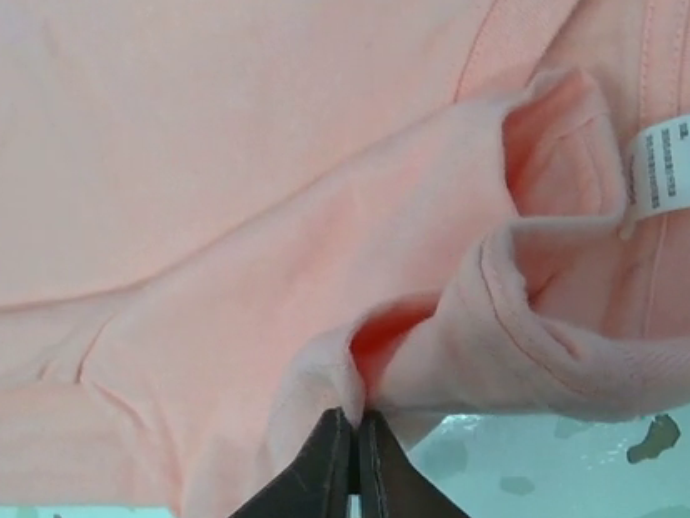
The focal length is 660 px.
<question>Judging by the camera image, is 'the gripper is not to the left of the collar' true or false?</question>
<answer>false</answer>
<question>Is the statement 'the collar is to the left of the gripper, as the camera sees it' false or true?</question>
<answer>false</answer>
